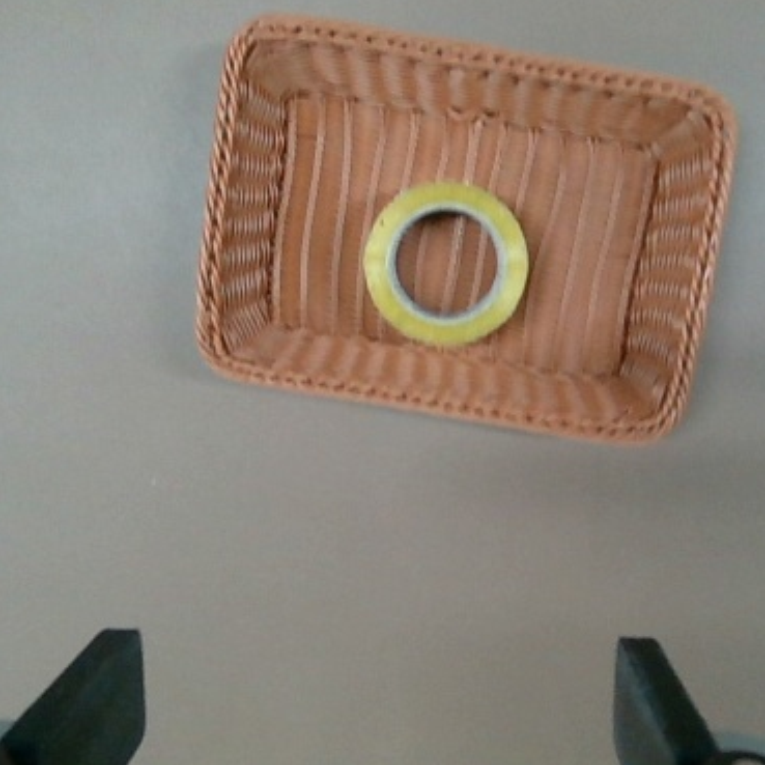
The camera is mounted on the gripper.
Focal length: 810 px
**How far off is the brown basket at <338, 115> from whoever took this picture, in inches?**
23.2 in

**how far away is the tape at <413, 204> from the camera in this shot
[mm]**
558 mm

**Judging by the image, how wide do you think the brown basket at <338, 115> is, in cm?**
34.3 cm

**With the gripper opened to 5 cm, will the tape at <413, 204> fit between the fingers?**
No

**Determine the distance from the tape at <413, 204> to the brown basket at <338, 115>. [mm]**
97 mm

